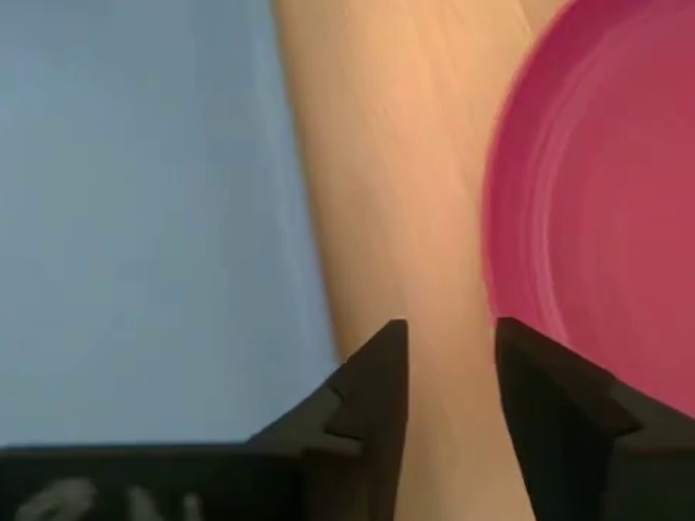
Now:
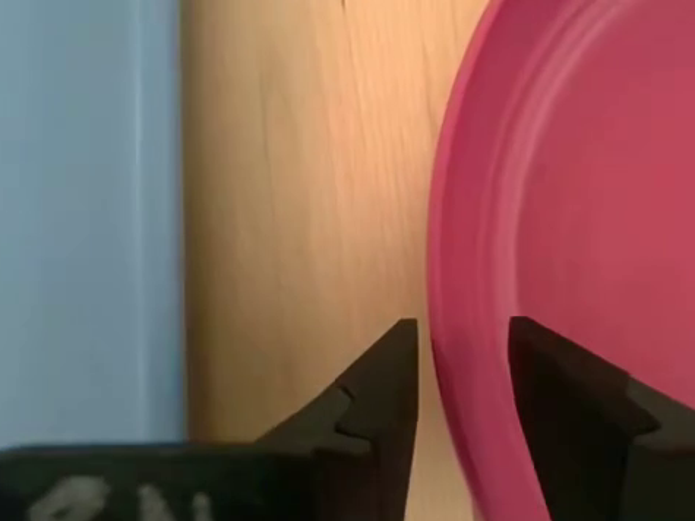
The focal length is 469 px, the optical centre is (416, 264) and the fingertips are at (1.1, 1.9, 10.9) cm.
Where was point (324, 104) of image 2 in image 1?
[401, 208]
